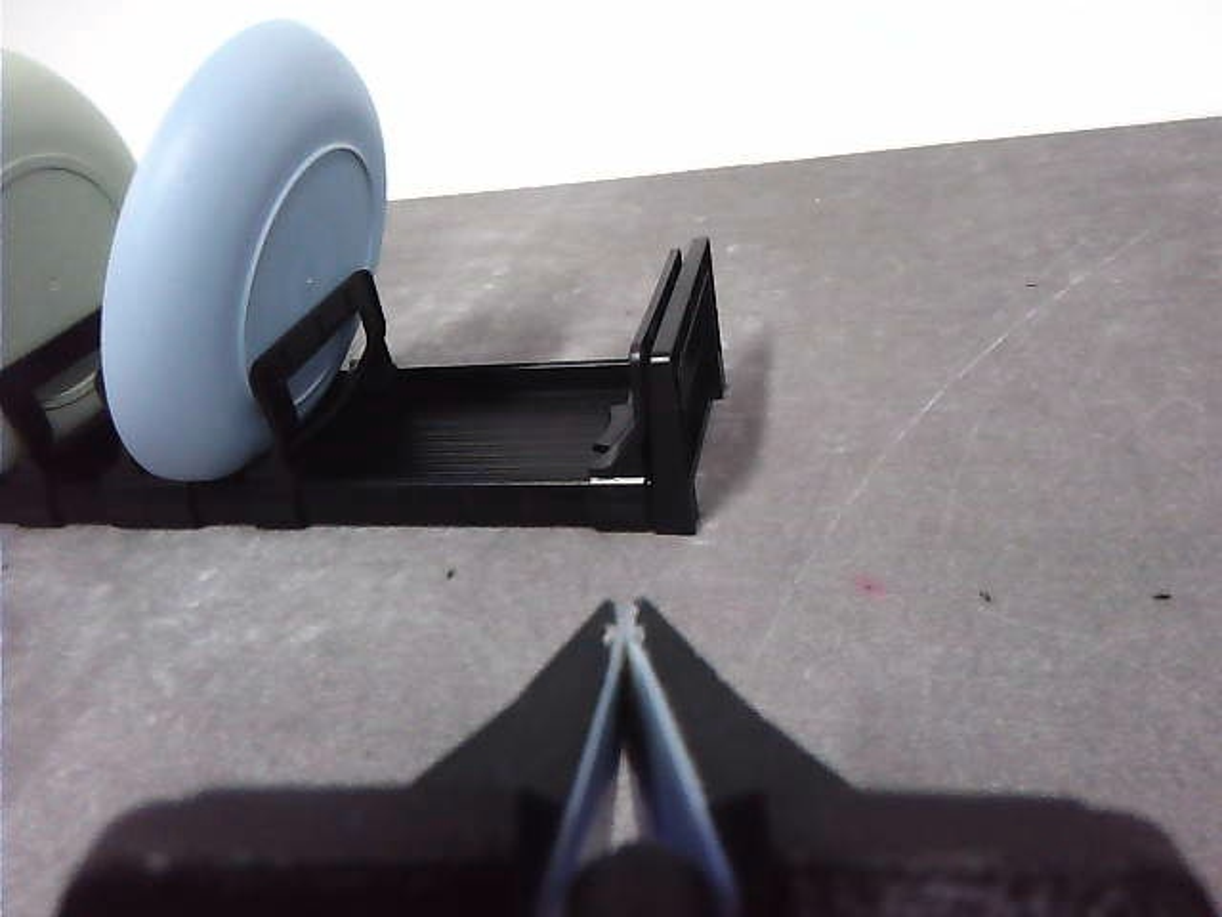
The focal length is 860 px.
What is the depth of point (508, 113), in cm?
76.4
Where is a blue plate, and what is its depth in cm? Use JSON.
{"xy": [239, 249], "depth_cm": 30.8}
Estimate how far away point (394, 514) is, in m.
0.371
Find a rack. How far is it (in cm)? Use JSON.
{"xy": [497, 449], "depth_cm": 40.3}
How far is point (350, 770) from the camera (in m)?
0.267
